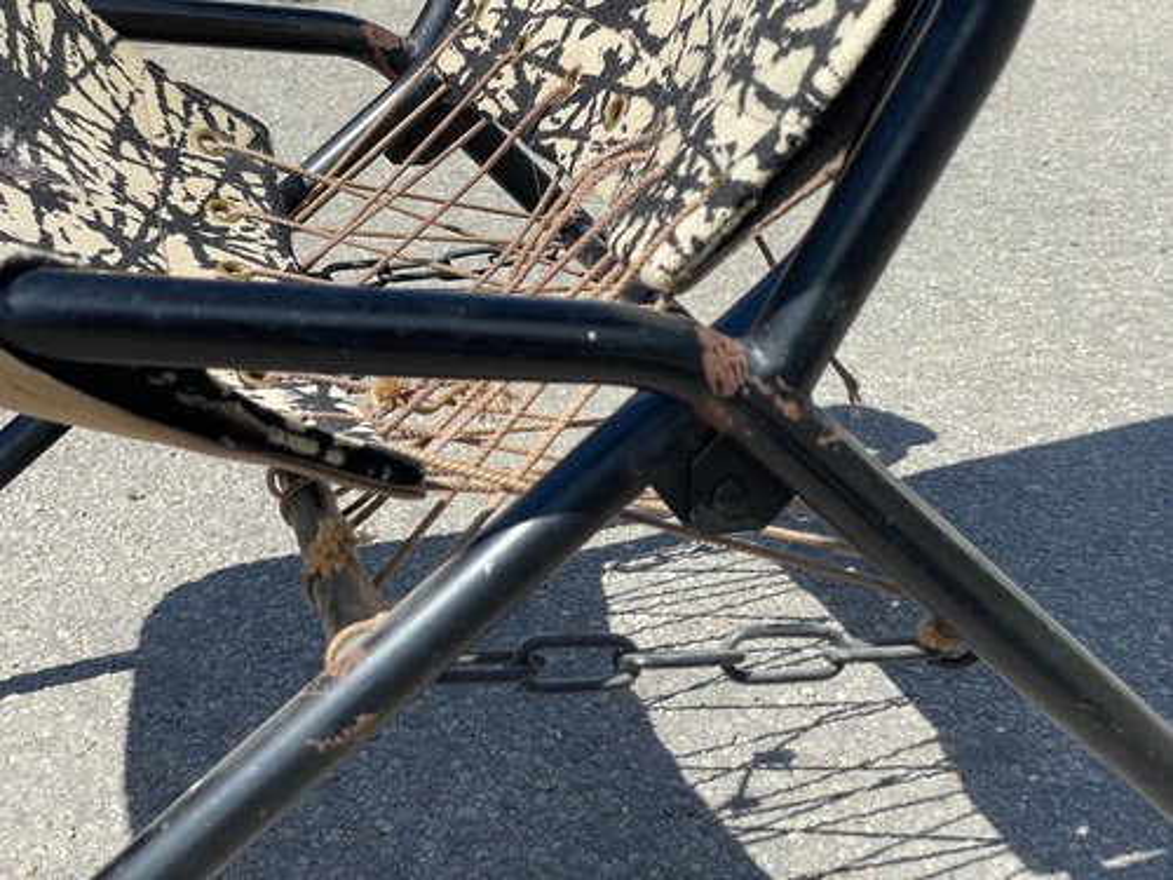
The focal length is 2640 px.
Query: Estimate the camera's range to the metal bracket. Tell me briefly.
Result: About 878mm from the camera.
